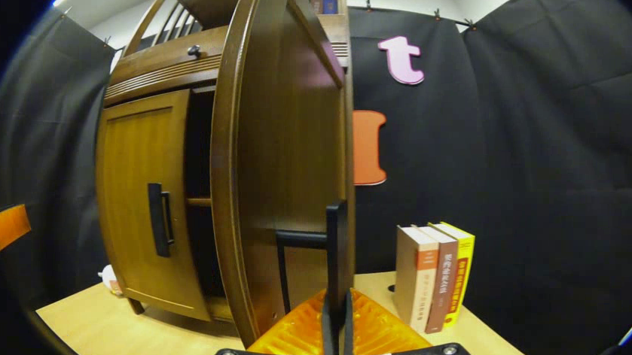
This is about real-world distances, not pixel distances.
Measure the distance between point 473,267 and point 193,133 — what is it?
1.17 m

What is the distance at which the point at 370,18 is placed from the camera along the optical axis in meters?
0.91

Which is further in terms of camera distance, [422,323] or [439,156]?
[439,156]

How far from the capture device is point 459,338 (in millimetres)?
353

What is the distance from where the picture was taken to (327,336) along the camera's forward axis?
8.3cm

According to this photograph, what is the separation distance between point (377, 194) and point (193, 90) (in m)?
0.73

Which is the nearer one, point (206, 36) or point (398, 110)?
point (206, 36)

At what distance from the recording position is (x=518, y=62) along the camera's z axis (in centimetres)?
62.2

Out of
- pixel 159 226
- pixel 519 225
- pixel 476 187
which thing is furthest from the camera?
pixel 476 187

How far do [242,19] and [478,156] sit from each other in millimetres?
1039

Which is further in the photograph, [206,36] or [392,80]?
[392,80]

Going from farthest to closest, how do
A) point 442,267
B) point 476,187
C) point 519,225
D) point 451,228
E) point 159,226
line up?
point 476,187 > point 519,225 > point 451,228 > point 442,267 > point 159,226

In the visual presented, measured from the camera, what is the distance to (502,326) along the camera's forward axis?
60.0 centimetres

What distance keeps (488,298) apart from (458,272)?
0.70 meters

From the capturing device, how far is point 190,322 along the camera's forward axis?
0.47 meters

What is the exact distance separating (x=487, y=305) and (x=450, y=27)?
61.99 inches

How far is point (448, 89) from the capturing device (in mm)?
869

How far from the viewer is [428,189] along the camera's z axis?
873mm

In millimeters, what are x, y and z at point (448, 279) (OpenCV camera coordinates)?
(267, 238, 396)

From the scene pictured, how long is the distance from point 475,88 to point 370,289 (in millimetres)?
1065

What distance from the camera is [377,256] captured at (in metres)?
0.89

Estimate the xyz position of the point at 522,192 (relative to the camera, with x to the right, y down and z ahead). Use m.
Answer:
(0.794, 0.067, 0.677)

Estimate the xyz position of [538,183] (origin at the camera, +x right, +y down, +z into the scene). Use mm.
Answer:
(813, 22, 605)
